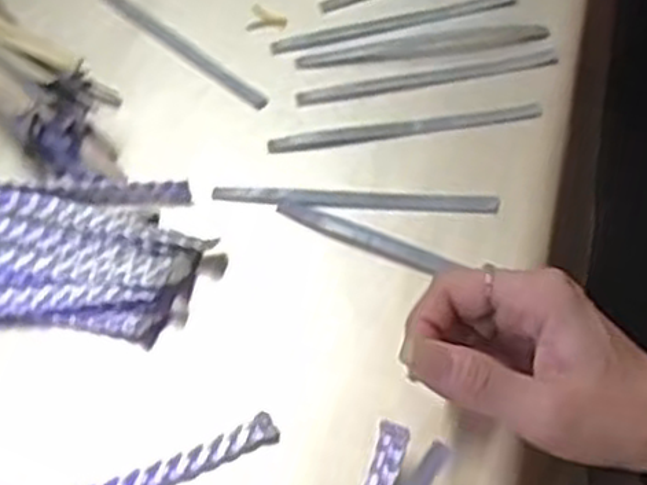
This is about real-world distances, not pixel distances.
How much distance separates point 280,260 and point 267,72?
5.08 inches

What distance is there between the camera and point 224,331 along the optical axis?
46.2cm

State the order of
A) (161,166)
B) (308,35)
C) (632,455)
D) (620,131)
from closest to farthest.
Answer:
(632,455)
(161,166)
(308,35)
(620,131)

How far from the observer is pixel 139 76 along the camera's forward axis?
57.2 centimetres

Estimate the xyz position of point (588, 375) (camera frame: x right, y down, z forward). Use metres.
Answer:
(0.100, 0.050, 0.363)

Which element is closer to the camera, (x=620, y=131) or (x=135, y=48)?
(x=135, y=48)

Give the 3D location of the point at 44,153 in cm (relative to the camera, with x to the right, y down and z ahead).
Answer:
(-14.5, -4.6, 51.7)

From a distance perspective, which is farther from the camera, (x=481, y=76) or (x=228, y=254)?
(x=481, y=76)

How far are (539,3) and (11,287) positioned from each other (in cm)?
33.0

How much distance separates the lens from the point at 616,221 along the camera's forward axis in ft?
2.601

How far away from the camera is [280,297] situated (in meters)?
0.465

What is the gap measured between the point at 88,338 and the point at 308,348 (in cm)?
10.6

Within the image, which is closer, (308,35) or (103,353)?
(103,353)

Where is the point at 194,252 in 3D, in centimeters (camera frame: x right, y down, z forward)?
(-6.2, 0.5, 47.4)

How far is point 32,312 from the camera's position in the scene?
46.4cm

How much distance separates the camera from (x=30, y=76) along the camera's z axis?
0.512m

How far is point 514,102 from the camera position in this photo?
52.4 cm

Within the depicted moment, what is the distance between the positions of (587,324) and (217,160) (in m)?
0.226

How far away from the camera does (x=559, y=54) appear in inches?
21.42

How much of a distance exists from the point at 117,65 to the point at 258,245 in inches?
6.59

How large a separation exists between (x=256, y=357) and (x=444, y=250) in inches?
4.14

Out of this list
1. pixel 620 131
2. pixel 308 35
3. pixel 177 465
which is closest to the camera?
pixel 177 465

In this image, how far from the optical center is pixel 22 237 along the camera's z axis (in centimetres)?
48.0
